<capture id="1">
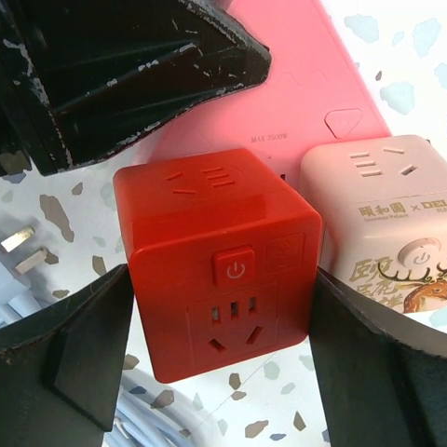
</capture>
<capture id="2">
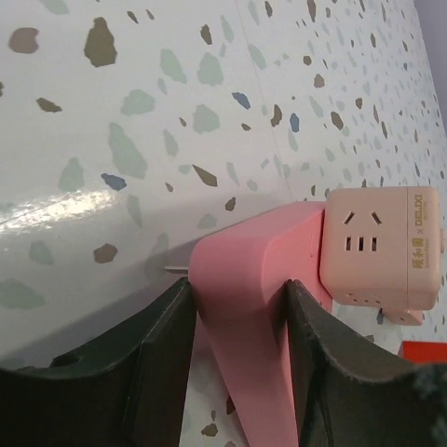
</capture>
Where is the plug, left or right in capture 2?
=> right
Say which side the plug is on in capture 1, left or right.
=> right
